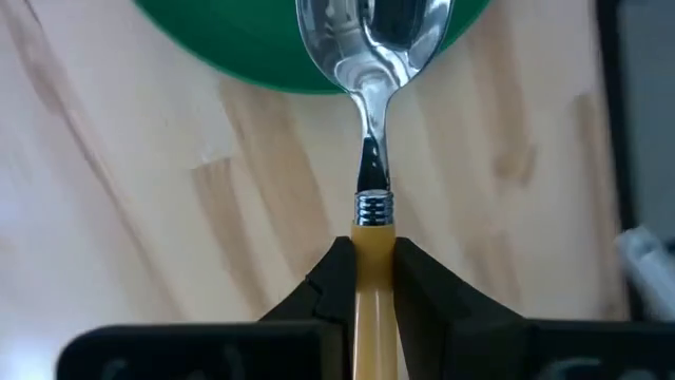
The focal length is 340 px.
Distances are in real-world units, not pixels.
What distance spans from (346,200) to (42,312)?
0.865 ft

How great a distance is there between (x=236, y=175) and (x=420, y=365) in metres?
0.228

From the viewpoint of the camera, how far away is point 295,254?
0.292m

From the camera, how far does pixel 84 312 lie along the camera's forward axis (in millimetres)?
279

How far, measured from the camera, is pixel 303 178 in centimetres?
28.0

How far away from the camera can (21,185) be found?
0.252 m

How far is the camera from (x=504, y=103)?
0.291 metres

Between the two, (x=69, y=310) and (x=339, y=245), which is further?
(x=69, y=310)

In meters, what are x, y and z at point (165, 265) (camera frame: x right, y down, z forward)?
(-0.144, 0.059, 0.279)

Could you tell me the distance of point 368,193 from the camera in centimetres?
9.7

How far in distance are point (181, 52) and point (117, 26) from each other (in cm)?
4.5

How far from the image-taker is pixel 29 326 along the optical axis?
0.903 feet

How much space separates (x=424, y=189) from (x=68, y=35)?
292 mm

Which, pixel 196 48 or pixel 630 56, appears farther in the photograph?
pixel 630 56

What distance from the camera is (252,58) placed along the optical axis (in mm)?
238

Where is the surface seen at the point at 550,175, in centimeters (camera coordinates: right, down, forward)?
(19.5, -1.7, 31.6)
